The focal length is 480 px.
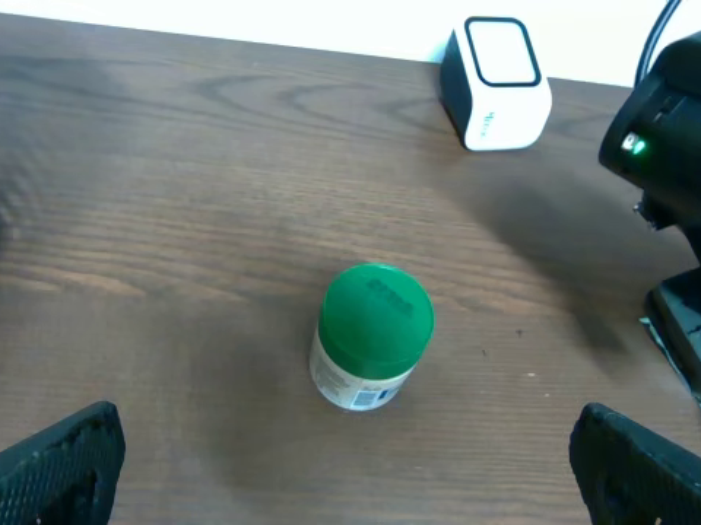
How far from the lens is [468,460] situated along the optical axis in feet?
1.034

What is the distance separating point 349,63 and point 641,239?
0.367m

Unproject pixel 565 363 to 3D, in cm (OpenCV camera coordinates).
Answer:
(16.8, 7.9, 37.0)

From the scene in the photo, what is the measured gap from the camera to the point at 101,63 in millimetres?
491

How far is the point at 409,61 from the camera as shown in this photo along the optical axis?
1.896ft

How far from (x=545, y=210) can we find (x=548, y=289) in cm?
9.4

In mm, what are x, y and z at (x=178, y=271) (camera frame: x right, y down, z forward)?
(-132, 7, 363)

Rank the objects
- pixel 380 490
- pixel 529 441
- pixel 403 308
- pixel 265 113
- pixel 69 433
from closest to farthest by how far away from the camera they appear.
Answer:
pixel 69 433 → pixel 403 308 → pixel 380 490 → pixel 529 441 → pixel 265 113

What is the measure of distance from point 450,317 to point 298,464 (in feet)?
0.529

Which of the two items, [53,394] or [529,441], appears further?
[529,441]

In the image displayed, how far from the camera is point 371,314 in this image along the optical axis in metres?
0.270

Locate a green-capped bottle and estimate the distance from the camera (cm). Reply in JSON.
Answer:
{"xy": [370, 334], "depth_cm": 26.4}

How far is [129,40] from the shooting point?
1.701ft

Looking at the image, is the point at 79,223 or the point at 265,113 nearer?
the point at 79,223

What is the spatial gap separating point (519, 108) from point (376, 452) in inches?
13.74

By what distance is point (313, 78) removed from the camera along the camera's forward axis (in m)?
0.529

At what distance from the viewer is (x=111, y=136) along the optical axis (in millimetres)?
434

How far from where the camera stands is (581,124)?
0.558 m
